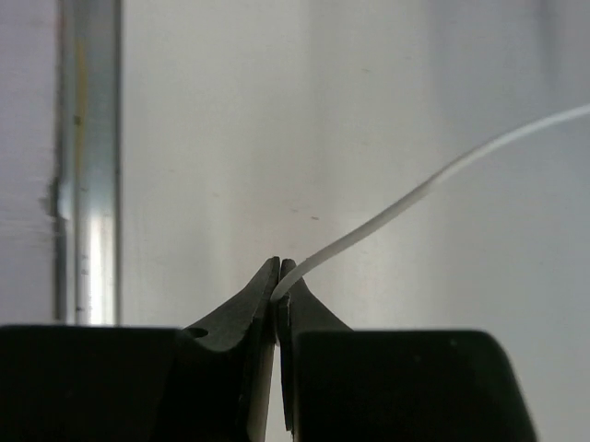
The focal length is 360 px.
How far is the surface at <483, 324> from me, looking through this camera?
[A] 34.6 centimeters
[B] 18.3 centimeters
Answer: [A] 34.6 centimeters
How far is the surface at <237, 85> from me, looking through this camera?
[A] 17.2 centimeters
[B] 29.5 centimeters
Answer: [B] 29.5 centimeters
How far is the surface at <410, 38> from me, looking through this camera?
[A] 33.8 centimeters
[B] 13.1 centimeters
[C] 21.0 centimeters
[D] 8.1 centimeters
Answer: [A] 33.8 centimeters
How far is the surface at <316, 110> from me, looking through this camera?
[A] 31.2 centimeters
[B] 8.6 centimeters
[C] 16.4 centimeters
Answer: [A] 31.2 centimeters
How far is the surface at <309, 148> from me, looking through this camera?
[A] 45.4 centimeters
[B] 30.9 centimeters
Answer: [B] 30.9 centimeters
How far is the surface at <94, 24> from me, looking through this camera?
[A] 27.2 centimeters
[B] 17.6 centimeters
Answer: [A] 27.2 centimeters
